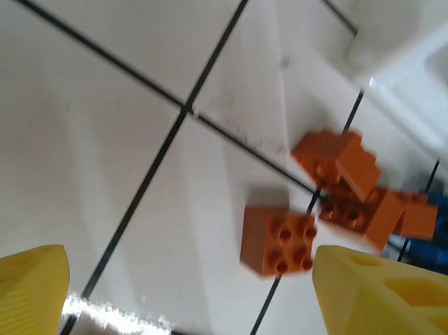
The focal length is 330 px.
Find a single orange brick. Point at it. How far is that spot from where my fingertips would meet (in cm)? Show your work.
Where the fingertips would meet: pixel (189, 259), depth ≈ 9.4 cm
Single orange brick: pixel (279, 240), depth ≈ 15.7 cm
Ahead = object depth − fingertip depth = 15.7 − 9.4 = 6.3 cm
Right of the fingertips ≈ 4.4 cm
Down from the fingertips ≈ 1.4 cm
Total distance = √(ahead² + right² + down²) = √(6.3² + 4.4² + 1.4²) = 7.8 cm
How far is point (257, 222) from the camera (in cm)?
16.4
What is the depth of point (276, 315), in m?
0.19
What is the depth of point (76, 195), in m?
0.14
